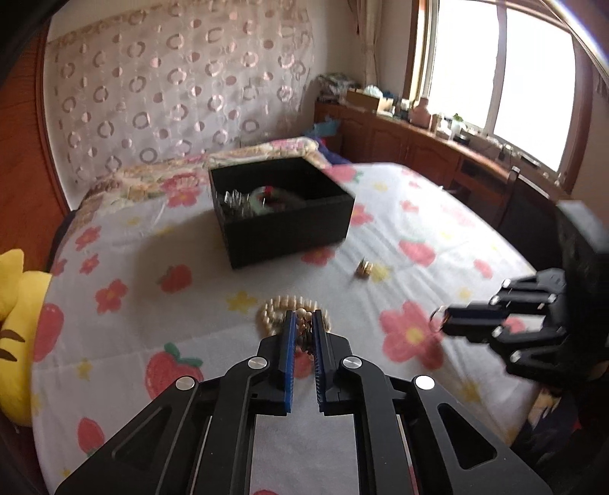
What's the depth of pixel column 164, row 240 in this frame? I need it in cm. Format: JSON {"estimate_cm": 24.0}
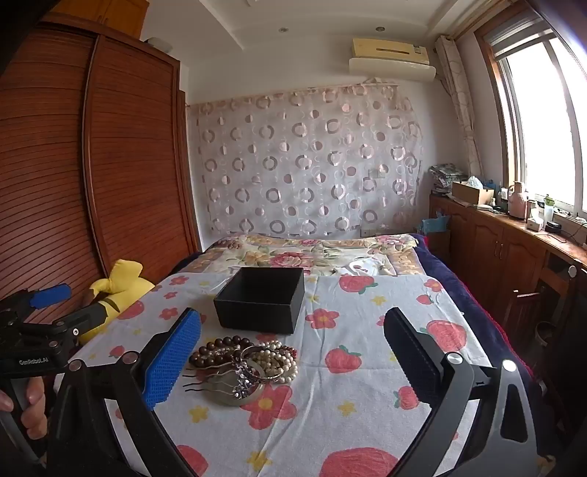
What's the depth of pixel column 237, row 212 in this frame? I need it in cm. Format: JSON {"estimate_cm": 232.1}
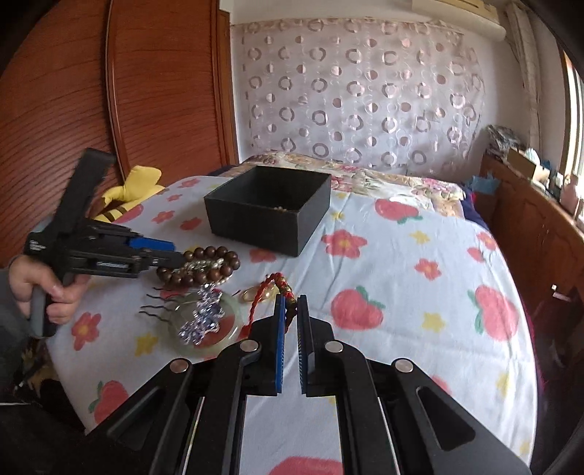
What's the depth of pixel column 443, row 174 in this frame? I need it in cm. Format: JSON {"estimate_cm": 164.3}
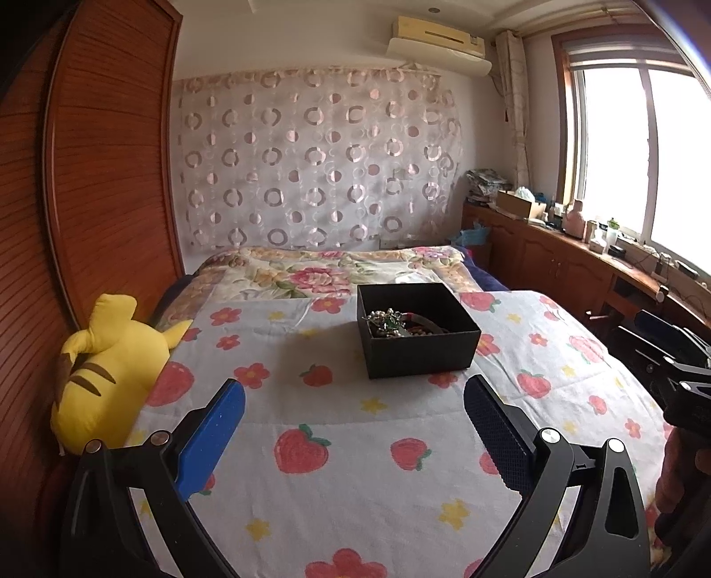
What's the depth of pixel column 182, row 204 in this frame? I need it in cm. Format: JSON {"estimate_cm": 178.2}
